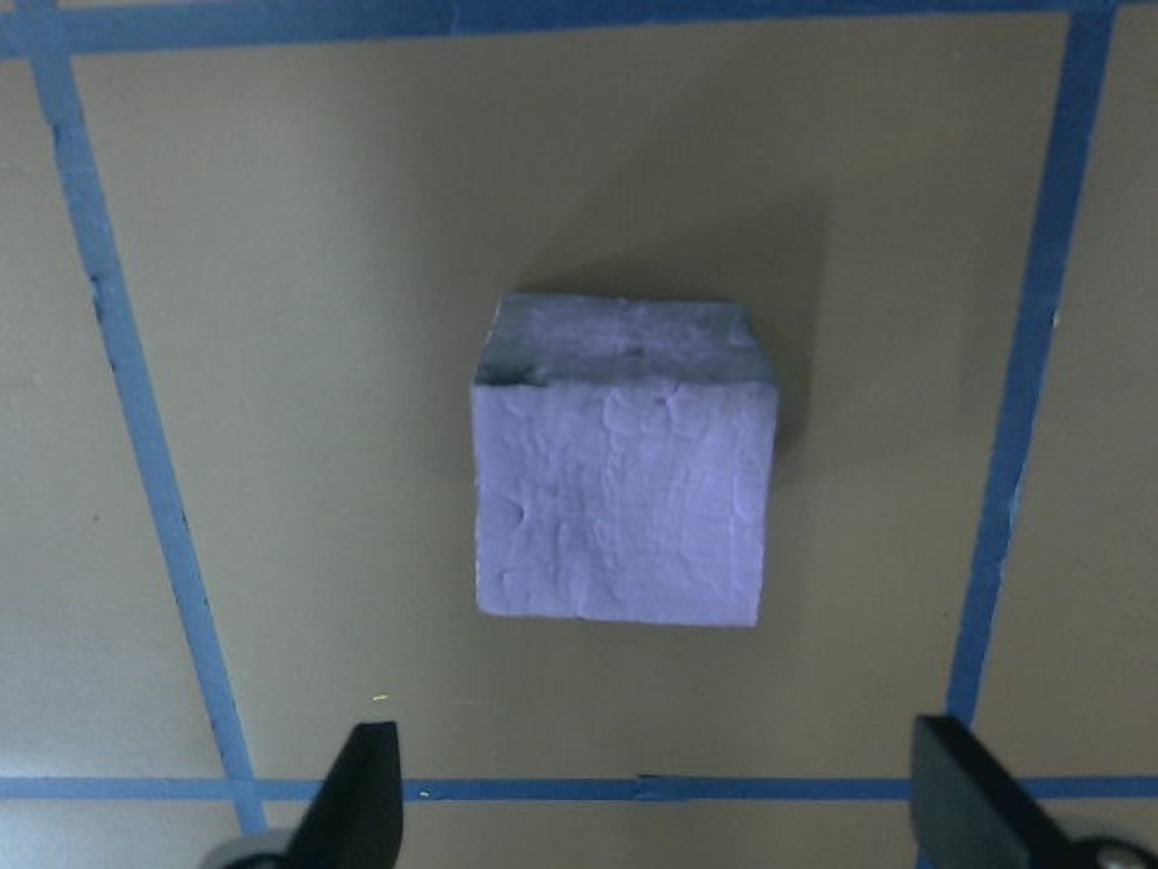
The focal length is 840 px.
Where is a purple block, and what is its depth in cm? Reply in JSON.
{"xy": [625, 415], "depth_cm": 16.4}
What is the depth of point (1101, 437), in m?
0.23
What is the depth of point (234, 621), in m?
0.26
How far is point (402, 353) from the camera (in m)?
0.22
